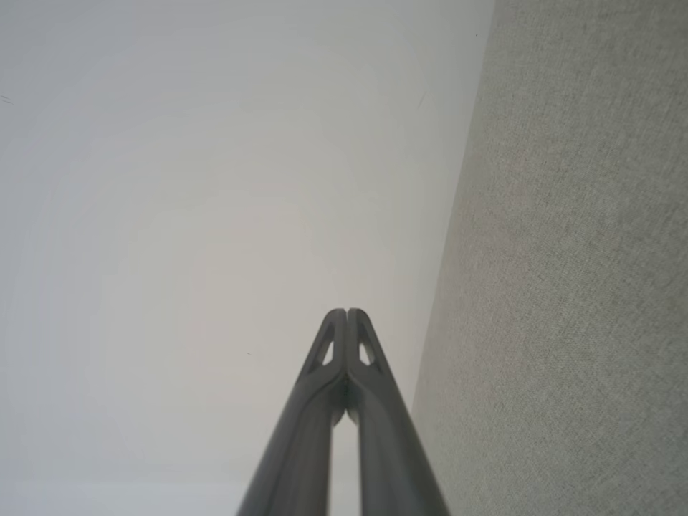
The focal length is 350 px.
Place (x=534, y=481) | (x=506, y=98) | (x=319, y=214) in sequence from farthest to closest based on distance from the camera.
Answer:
1. (x=319, y=214)
2. (x=506, y=98)
3. (x=534, y=481)

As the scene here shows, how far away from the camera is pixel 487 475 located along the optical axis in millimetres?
272

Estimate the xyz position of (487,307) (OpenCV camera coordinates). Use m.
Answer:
(0.111, 0.039, 0.275)

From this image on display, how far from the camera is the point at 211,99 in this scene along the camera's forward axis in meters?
0.47

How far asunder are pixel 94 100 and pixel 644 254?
0.57m

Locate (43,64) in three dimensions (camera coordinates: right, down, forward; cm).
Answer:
(-36.9, -23.8, 41.7)

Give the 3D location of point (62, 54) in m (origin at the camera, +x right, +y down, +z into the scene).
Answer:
(-0.343, -0.248, 0.415)

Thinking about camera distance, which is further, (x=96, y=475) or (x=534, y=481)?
(x=96, y=475)

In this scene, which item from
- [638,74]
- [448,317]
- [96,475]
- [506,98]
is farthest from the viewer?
[96,475]

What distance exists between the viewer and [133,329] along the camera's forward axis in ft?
2.04

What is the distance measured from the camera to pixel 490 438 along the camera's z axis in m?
0.27

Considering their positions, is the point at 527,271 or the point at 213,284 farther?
the point at 213,284

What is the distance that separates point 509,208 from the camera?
0.24 meters

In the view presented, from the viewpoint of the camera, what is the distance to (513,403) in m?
0.23

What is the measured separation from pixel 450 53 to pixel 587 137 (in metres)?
0.39

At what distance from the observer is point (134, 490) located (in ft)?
2.61

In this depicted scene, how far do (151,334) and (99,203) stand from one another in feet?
0.82

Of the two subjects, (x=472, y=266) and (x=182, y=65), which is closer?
(x=472, y=266)

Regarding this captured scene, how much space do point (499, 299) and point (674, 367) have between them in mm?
129

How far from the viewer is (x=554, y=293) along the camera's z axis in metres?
0.19

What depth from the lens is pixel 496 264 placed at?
0.856 ft

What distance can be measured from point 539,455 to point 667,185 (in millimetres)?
164

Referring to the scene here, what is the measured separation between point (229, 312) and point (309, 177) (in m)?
0.28
